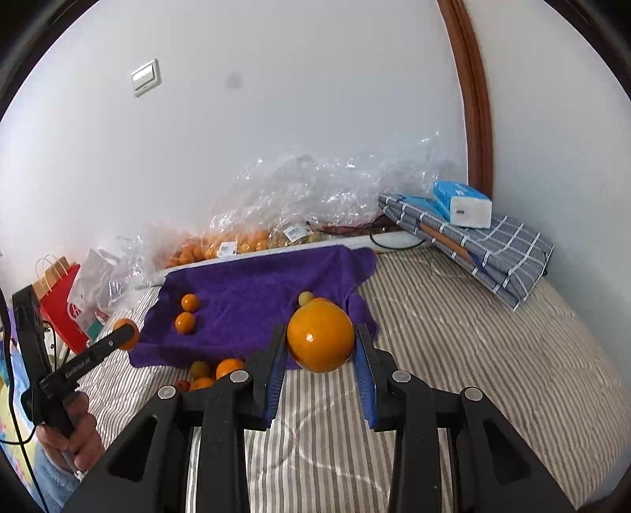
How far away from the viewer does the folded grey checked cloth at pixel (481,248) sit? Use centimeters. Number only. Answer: 28.4
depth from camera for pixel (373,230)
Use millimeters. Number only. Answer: 444
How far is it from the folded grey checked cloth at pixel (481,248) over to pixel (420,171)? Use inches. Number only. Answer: 11.6
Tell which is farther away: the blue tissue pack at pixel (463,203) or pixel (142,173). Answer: pixel (142,173)
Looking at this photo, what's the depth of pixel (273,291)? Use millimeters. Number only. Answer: 384
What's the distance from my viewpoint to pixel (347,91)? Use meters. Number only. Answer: 0.440
